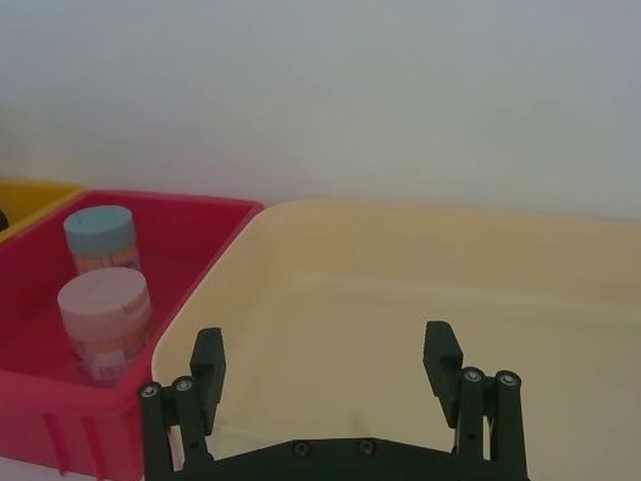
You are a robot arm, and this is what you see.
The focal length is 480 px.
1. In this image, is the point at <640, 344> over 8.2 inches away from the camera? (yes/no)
yes
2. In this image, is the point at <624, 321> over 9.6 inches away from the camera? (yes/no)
yes
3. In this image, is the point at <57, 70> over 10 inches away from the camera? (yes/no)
yes
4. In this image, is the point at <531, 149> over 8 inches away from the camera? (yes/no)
yes
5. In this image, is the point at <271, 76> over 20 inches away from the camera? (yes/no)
no
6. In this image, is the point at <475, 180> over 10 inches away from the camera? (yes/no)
yes
